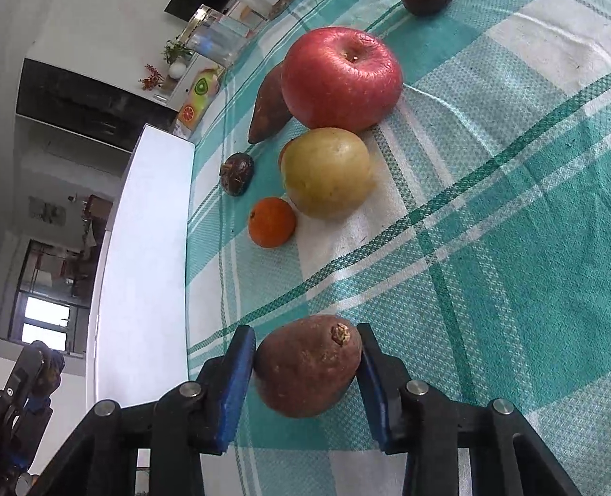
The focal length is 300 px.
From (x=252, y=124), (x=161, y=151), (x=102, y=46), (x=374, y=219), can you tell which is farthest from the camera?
(x=102, y=46)

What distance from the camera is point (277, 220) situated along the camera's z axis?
18.8 centimetres

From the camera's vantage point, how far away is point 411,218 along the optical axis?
0.434 feet

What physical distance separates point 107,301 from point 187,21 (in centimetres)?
295.9

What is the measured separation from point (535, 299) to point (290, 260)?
147 millimetres

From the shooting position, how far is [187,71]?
2369mm

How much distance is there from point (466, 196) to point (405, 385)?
83mm

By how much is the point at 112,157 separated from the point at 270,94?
490.3 cm

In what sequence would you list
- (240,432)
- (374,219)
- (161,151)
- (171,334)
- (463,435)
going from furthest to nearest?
(161,151)
(171,334)
(240,432)
(374,219)
(463,435)

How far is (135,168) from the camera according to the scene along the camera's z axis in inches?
14.08

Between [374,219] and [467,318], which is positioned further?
[374,219]

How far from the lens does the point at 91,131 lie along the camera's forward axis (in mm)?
2620

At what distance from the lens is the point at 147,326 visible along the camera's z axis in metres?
0.266

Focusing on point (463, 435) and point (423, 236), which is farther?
point (423, 236)

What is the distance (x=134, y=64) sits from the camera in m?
2.226

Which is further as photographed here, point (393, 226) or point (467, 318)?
point (393, 226)

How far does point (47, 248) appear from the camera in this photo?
13.358ft

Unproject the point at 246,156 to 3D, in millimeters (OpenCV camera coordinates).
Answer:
(-54, -85, 263)

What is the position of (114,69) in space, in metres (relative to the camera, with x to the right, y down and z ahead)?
(-1.968, -1.880, 2.183)

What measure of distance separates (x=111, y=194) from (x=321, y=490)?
187.19 inches

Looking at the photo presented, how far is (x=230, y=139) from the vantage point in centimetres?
34.9

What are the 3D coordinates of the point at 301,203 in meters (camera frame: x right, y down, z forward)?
(-0.002, -0.022, 0.146)

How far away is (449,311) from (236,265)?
18.1 centimetres
